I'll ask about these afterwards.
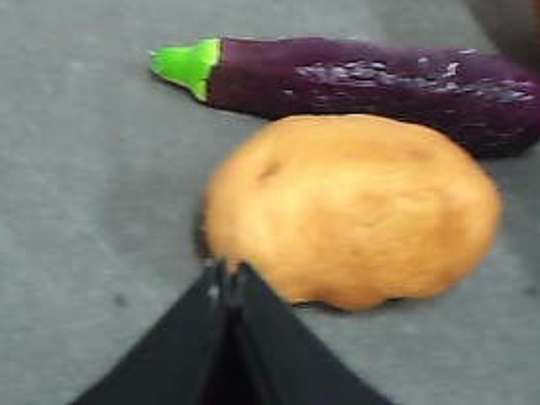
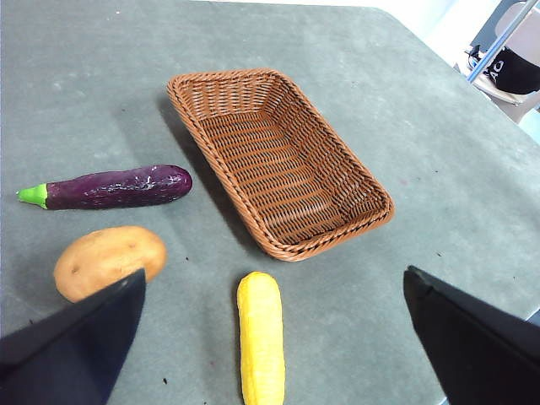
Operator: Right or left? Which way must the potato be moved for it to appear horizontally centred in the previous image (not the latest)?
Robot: left
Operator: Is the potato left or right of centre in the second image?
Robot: left
